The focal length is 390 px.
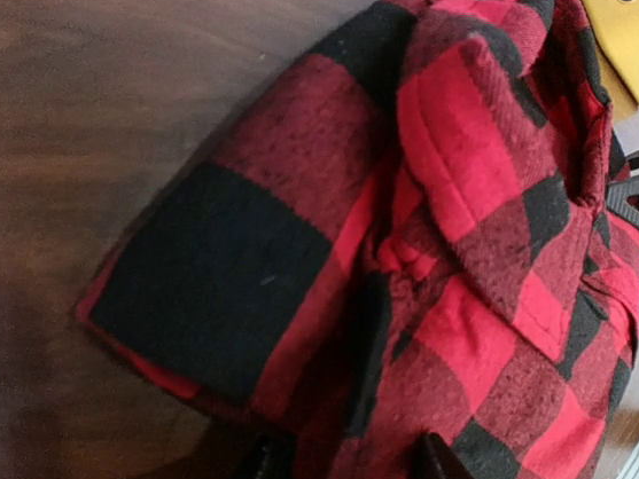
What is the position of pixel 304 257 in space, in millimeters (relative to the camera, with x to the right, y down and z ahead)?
(-3, 4, 89)

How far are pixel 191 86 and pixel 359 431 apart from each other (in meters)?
0.098

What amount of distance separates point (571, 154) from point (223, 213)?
18.2 cm

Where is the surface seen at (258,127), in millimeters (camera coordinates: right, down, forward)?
(-15, -27, 90)

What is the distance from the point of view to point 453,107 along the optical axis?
0.288ft

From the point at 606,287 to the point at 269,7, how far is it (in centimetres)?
20.7

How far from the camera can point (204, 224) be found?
8.1 cm

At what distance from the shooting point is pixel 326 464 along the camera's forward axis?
2.97 inches

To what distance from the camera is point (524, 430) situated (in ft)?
0.369

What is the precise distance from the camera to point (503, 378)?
0.109 meters

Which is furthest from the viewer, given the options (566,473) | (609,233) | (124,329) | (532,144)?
(609,233)

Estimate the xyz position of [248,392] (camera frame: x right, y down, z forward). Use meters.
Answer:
(-0.016, 0.034, 0.080)

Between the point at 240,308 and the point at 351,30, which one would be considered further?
the point at 351,30

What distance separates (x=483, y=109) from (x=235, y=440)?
0.349ft

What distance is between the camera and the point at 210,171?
0.084m

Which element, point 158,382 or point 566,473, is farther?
point 566,473

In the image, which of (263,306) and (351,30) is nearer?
(263,306)

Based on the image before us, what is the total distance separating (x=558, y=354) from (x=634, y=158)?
18.6 centimetres

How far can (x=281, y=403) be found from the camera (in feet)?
0.272

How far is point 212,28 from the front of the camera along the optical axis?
4.04 inches

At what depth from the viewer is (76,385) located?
0.234 feet

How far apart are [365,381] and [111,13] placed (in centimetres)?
11.9

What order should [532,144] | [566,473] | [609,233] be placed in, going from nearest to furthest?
[532,144]
[566,473]
[609,233]
